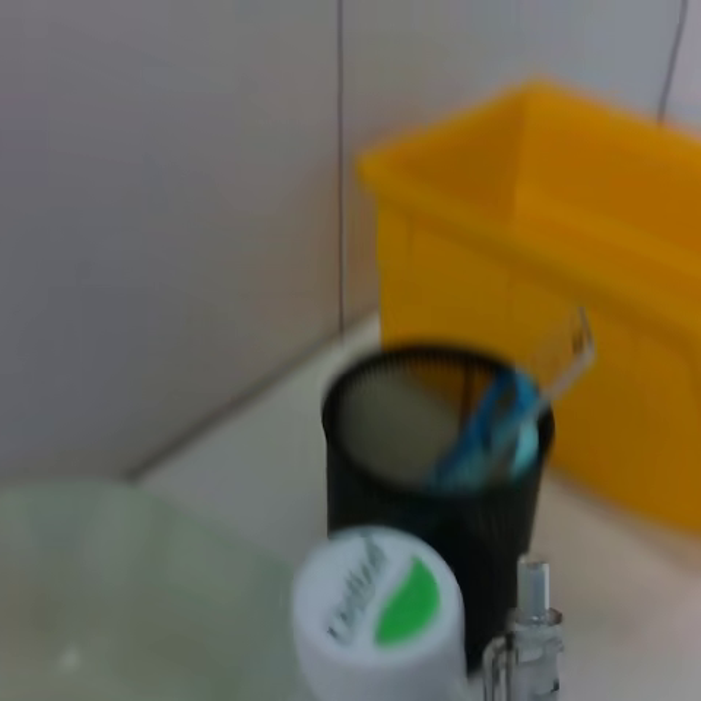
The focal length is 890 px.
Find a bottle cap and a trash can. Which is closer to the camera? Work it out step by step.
Bottle cap: pixel (378, 605), depth ≈ 16.9 cm
Trash can: pixel (621, 291), depth ≈ 34.6 cm
Depths: 16.9 < 34.6
Closer: bottle cap
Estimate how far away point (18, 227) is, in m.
0.332
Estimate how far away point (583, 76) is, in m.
0.627
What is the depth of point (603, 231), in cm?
49.4
